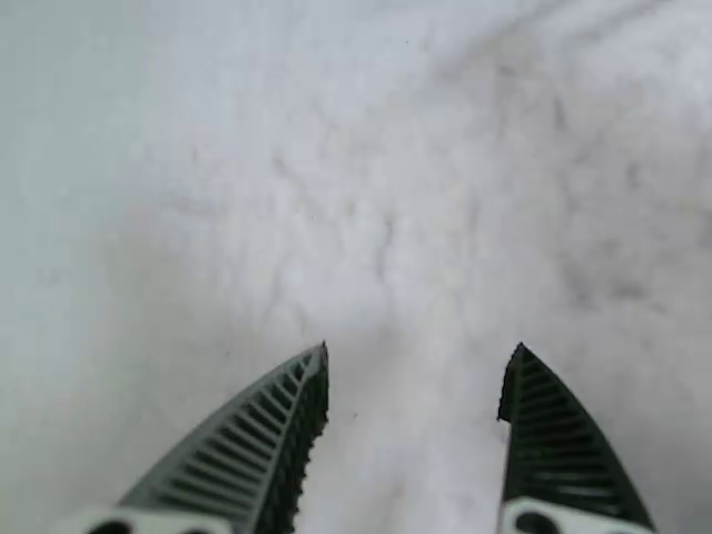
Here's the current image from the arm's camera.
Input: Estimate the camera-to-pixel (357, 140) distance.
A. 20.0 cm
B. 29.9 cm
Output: A
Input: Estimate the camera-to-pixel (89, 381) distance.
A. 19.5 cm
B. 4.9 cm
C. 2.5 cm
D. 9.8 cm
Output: A
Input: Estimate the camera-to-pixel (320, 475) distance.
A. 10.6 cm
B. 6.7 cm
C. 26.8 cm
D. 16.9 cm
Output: D
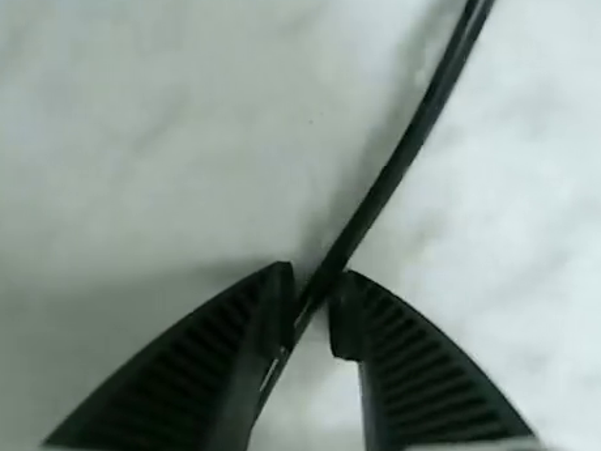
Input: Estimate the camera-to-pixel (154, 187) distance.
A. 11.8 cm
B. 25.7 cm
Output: A
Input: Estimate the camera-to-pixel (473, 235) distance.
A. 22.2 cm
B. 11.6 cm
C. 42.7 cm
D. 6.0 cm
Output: B
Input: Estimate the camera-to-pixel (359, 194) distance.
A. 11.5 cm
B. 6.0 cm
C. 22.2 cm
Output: A
